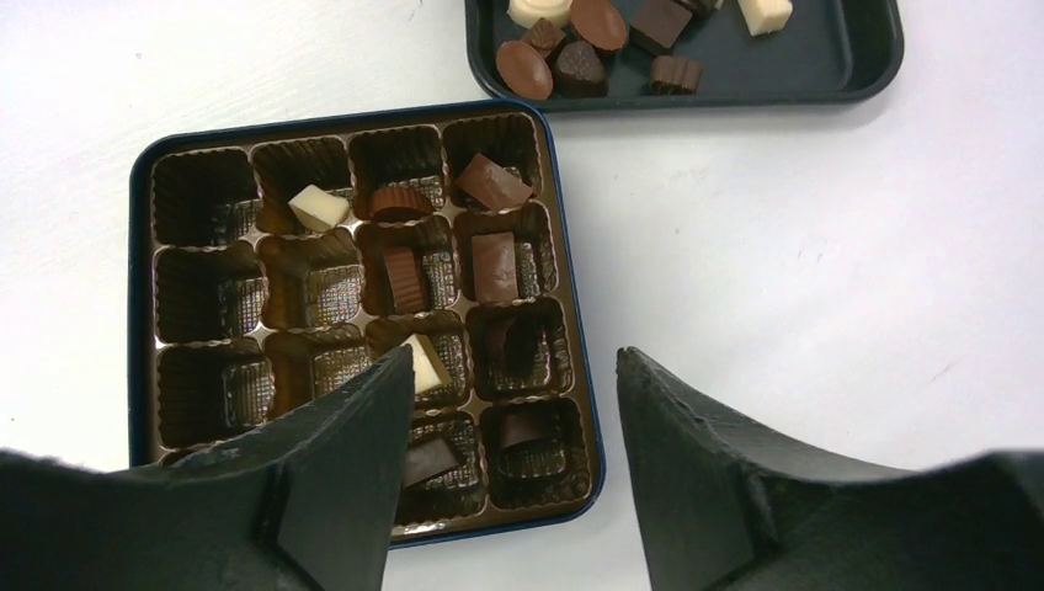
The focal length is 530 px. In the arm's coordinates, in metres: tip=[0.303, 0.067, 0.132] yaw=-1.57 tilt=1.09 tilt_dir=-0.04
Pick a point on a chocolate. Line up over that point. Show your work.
Chocolate: at (581, 80)
Where the gripper would land: (501, 376)
Gap right in the image ≈ 0.042 m
Gap up in the image ≈ 0.160 m
Image right, in the arm's axes = (cos(yaw), sin(yaw)) = (cos(-1.57), sin(-1.57)) = (0.001, -1.000)
Image up, in the arm's axes = (-sin(yaw), cos(yaw)) = (1.000, 0.001)
Move = gap right × image right + gap up × image up = 0.042 × (0.001, -1.000) + 0.160 × (1.000, 0.001) = (0.160, -0.042) m
New position = tip + move = (0.303, 0.067) + (0.160, -0.042) = (0.463, 0.025) m
Distance to move = √(0.160² + (-0.042)²) = 0.165 m
Lined up already (within 0.02 m)? 0.165 ≥ 0.02, so no
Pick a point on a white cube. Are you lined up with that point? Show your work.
White cube: at (320, 208)
Where the gripper would land: (501, 376)
Gap right in the image ≈ -0.085 m
Gap up in the image ≈ 0.077 m
Image right, in the arm's axes = (cos(yaw), sin(yaw)) = (cos(-1.57), sin(-1.57)) = (0.001, -1.000)
Image up, in the arm's axes = (-sin(yaw), cos(yaw)) = (1.000, 0.001)
Move = gap right × image right + gap up × image up = -0.085 × (0.001, -1.000) + 0.077 × (1.000, 0.001) = (0.077, 0.085) m
New position = tip + move = (0.303, 0.067) + (0.077, 0.085) = (0.380, 0.152) m
Distance to move = √(0.077² + 0.085²) = 0.115 m
Lined up (within 0.02 m)? 0.115 ≥ 0.02, so no
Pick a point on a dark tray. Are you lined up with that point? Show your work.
Dark tray: at (827, 60)
Where the gripper would land: (501, 376)
Gap right in the image ≈ 0.191 m
Gap up in the image ≈ 0.186 m
Image right, in the arm's axes = (cos(yaw), sin(yaw)) = (cos(-1.57), sin(-1.57)) = (0.001, -1.000)
Image up, in the arm's axes = (-sin(yaw), cos(yaw)) = (1.000, 0.001)
Move = gap right × image right + gap up × image up = 0.191 × (0.001, -1.000) + 0.186 × (1.000, 0.001) = (0.186, -0.191) m
New position = tip + move = (0.303, 0.067) + (0.186, -0.191) = (0.489, -0.124) m
Distance to move = √(0.186² + (-0.191)²) = 0.267 m
Lined up (within 0.02 m)? 0.267 ≥ 0.02, so no
